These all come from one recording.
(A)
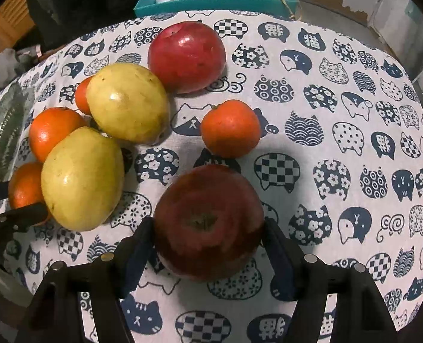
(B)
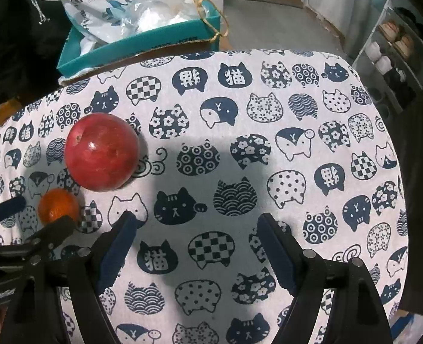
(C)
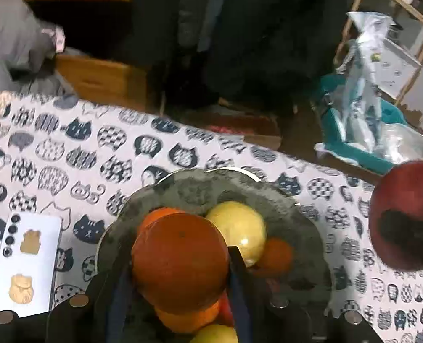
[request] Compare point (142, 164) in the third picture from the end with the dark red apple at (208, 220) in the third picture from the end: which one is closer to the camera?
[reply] The dark red apple at (208, 220) in the third picture from the end
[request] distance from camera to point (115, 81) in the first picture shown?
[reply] 10.8 cm
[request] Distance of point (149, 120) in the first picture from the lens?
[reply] 12.8 cm
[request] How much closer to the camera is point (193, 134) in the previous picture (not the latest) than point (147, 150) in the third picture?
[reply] 15.2 cm
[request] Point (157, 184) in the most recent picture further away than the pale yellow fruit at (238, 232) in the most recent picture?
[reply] Yes
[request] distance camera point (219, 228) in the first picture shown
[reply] 8.5 cm
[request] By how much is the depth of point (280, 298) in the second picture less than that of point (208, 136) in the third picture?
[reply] 23.1 cm
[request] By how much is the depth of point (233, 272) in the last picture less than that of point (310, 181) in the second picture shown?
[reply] 7.1 cm
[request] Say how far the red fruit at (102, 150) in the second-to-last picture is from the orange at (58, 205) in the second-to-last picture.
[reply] 7.8 cm
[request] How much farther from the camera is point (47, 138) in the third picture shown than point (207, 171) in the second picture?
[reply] 13.2 cm
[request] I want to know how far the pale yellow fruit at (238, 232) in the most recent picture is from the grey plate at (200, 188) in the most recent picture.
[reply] 10.1 cm
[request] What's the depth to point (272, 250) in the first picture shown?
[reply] 9.1 cm
